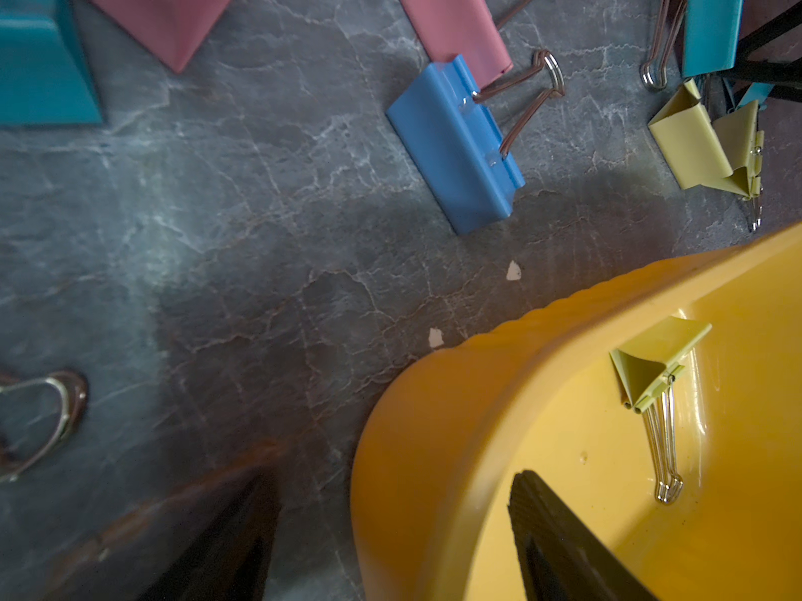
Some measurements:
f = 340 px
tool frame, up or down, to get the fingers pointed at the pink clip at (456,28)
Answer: You'd move up.
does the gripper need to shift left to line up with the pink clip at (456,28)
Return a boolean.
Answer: False
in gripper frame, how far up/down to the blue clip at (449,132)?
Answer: Move 8.3 centimetres up.
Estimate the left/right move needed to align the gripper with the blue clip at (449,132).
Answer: 1.8 centimetres right.
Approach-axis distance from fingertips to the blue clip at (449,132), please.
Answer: Looks like 5.6 centimetres.
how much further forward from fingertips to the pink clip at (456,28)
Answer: 8.8 centimetres or so.
